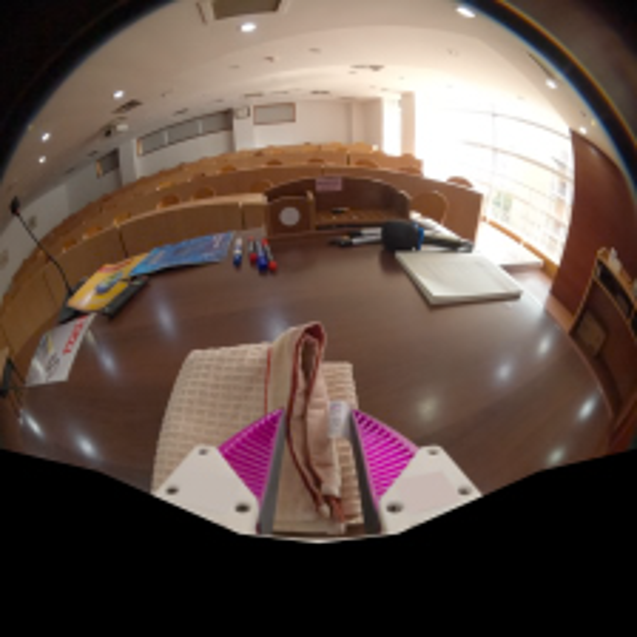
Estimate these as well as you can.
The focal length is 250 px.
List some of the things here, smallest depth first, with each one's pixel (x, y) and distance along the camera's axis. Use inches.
- white notebook: [447, 277], 17.3 in
- black microphone: [393, 234], 21.1 in
- blue booklet: [200, 248], 23.3 in
- wooden chair: [433, 206], 72.2 in
- wooden chair: [260, 186], 98.1 in
- wooden chair: [172, 200], 103.4 in

